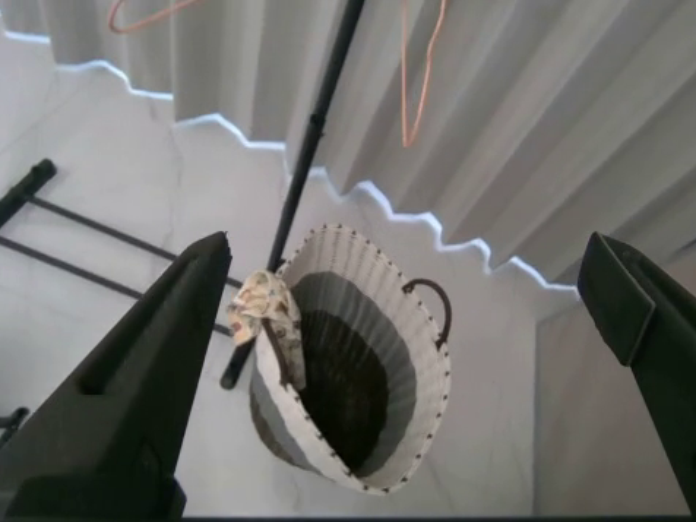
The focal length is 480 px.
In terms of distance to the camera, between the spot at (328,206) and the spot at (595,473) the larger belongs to the spot at (328,206).
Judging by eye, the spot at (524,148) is 129 cm from the camera.
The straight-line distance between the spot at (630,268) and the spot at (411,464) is 72 cm.
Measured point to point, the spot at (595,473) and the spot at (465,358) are 46 cm apart.
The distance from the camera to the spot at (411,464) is 79 cm.
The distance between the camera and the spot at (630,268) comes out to 16 cm.
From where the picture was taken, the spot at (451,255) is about 165 cm away.
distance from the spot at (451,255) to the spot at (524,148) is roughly 48 cm
